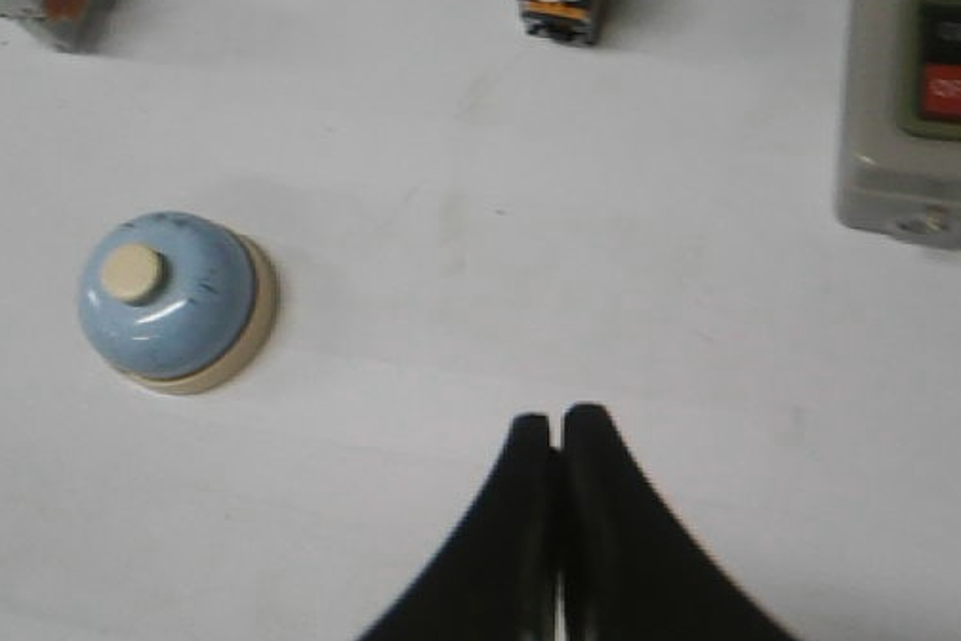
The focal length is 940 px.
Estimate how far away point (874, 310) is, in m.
0.321
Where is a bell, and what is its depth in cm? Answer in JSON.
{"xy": [168, 298], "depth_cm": 31.3}
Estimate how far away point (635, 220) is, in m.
0.343
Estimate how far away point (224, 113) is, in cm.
37.8
